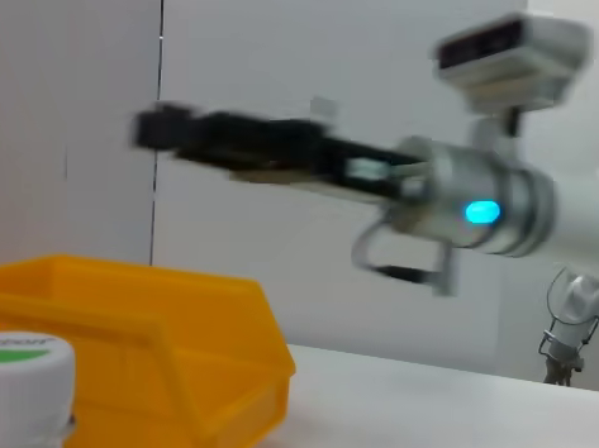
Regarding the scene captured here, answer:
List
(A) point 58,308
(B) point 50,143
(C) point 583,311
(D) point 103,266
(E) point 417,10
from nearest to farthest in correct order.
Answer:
(A) point 58,308 < (D) point 103,266 < (B) point 50,143 < (E) point 417,10 < (C) point 583,311

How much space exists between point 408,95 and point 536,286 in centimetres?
187.0

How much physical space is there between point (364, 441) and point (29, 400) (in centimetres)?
45.4

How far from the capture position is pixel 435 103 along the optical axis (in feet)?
2.649

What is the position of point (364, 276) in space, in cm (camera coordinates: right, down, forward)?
(7.1, 5.8, 84.3)

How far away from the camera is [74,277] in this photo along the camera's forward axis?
1.999 feet

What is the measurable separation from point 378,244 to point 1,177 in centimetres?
38.7

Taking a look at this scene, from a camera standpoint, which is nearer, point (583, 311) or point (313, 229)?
point (313, 229)

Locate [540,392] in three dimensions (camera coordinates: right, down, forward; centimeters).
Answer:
(22.4, 15.8, 72.8)

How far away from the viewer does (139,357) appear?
44.4 cm

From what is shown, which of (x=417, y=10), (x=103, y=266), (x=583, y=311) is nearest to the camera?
(x=103, y=266)

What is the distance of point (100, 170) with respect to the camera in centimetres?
78.6

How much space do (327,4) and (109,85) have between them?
9.70 inches

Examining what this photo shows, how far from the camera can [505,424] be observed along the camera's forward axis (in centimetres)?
64.6

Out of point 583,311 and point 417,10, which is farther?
point 583,311

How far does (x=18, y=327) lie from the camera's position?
18.77 inches

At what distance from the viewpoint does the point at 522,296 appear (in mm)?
2545

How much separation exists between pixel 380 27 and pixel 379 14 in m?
0.013

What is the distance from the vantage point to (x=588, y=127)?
8.025 ft

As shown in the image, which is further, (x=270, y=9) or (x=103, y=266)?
(x=270, y=9)

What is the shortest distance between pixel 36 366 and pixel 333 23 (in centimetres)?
70.1

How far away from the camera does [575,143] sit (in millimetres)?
2461

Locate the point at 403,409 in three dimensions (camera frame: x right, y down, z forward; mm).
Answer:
(89, 159, 666)
